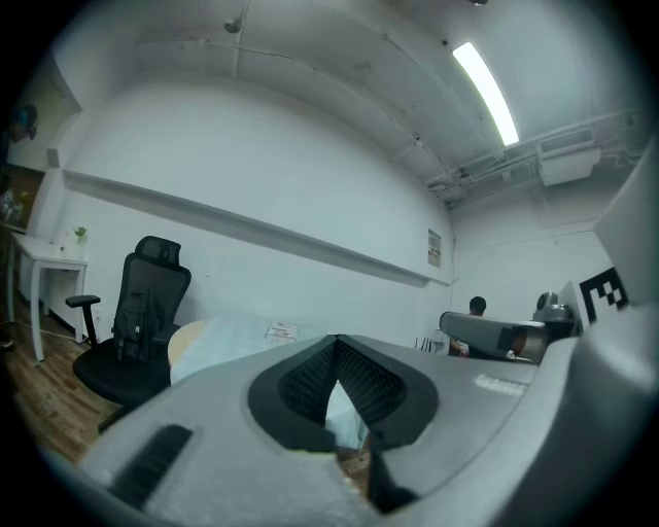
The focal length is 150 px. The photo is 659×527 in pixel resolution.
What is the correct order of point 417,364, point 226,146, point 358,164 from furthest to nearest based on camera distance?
point 358,164 → point 226,146 → point 417,364

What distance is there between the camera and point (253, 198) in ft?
3.653

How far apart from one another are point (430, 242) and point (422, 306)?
3.334ft

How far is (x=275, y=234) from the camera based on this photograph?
1327mm

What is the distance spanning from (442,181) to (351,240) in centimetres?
217.4

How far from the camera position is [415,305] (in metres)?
2.084

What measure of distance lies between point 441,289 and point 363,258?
5.771 ft

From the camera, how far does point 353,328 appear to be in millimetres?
1574

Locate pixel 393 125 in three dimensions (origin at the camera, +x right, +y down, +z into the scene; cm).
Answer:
(77.1, -173.2, 150.9)

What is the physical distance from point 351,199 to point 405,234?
868mm

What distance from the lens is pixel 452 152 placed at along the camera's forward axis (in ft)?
5.184

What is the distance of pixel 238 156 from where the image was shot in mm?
1060

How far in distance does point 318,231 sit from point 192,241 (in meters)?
1.083

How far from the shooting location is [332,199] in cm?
143.3

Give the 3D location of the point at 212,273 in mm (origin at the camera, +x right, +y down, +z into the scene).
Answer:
(-964, 93, 1065)

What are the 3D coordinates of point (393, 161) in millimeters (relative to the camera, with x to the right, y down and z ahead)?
(897, -1483, 1963)

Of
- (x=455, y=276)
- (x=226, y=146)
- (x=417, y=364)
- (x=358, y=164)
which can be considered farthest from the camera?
(x=455, y=276)

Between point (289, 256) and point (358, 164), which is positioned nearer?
point (289, 256)

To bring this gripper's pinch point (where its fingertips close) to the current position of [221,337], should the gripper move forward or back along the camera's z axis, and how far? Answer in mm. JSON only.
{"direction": "forward", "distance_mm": 529}

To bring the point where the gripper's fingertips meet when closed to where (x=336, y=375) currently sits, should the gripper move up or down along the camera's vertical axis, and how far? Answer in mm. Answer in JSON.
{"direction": "down", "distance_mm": 29}

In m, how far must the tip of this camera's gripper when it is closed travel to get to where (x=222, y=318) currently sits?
1.149

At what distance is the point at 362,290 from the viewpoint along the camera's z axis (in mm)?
1678

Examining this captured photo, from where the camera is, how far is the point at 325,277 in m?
1.499

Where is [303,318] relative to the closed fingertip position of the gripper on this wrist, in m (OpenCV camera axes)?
(-0.276, 0.464, 1.239)

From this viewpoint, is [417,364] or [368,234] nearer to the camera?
[417,364]

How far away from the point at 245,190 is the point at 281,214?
355 mm
